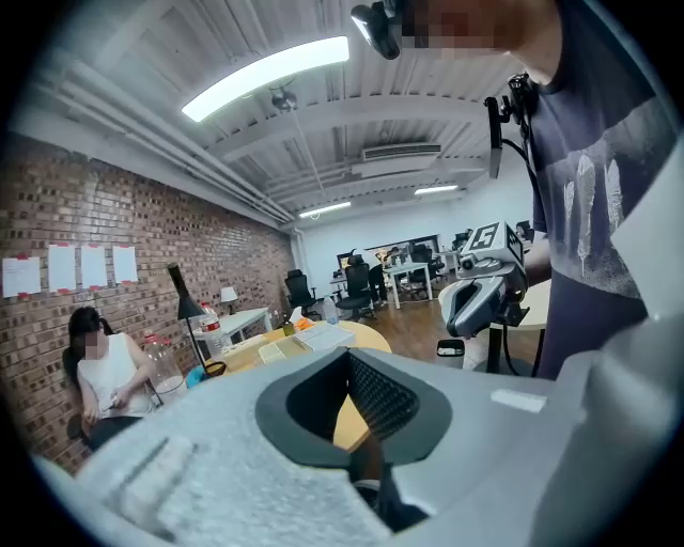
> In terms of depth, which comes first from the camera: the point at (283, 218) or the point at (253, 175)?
The point at (253, 175)
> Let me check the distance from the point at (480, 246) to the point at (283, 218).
13.9 feet
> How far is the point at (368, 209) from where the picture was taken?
13.8 feet
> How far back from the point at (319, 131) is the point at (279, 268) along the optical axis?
6.6 feet
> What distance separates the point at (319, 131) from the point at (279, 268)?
9.9 feet
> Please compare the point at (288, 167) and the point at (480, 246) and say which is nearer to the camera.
The point at (480, 246)
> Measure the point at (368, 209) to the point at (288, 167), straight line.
7.9 feet
